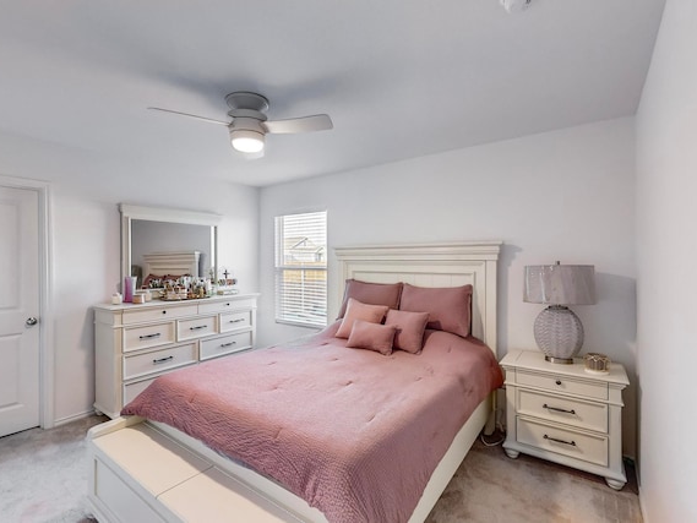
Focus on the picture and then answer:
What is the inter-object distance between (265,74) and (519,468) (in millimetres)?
2890

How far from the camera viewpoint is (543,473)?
2283mm

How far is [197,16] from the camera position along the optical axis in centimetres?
140

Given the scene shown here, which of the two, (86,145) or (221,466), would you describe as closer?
(221,466)

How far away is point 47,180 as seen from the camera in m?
2.81

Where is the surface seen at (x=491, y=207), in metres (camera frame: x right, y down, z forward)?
(1.21, -0.46, 2.99)

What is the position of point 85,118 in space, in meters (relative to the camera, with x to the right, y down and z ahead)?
(-1.85, -1.00, 2.36)

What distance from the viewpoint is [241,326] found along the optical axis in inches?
157

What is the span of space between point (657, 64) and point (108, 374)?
4160 millimetres

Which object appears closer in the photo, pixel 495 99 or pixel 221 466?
pixel 221 466

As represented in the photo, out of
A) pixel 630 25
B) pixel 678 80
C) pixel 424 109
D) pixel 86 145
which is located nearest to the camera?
pixel 678 80

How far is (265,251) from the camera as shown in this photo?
182 inches

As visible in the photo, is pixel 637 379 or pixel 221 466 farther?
pixel 637 379

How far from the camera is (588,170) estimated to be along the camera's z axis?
259 cm

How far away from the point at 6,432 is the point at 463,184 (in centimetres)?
429

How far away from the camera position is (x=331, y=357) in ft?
8.10

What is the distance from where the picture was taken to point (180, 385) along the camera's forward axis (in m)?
1.93

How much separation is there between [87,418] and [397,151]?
3.66 metres

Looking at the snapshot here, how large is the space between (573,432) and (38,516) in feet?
10.4

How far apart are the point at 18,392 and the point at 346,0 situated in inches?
145

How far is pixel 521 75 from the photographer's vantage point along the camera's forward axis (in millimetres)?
1910

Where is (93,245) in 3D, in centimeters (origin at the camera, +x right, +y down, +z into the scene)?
(-235, -15, 311)

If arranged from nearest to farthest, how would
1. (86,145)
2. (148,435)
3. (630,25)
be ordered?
(630,25)
(148,435)
(86,145)
